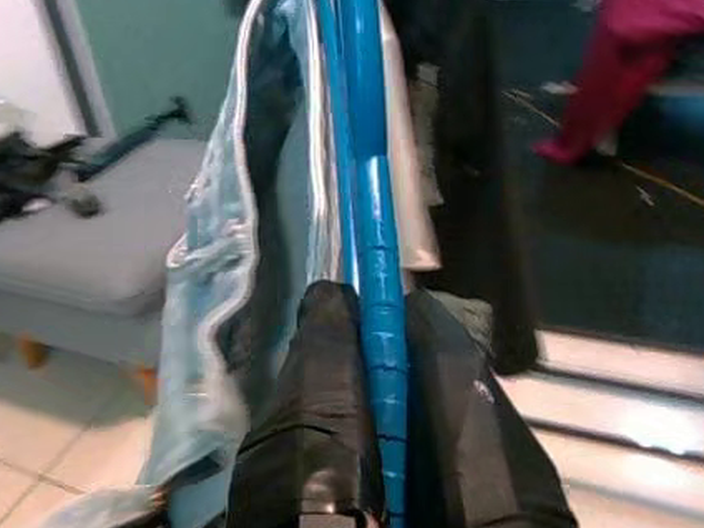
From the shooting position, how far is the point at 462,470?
0.066 meters

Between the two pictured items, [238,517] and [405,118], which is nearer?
[238,517]

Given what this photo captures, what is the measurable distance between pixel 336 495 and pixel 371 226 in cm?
4.5

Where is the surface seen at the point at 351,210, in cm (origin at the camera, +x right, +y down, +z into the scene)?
(0.0, -0.8, 10.1)

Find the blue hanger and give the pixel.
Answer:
[356,148]

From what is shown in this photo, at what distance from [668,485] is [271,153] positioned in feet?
3.433

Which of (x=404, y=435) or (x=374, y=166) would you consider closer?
(x=404, y=435)

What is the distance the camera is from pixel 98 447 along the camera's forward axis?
1.196m

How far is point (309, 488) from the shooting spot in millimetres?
62

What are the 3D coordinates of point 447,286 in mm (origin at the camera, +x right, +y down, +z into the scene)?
(102, 24, 734)

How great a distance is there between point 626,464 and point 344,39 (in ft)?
3.584

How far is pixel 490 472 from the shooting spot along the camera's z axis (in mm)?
65

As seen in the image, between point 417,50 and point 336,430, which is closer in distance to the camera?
point 336,430

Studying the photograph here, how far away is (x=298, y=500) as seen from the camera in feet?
0.199

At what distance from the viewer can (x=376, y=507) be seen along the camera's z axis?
0.064m

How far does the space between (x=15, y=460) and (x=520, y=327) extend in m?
0.961

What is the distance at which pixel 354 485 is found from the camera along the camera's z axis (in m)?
0.063

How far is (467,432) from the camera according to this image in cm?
6.8
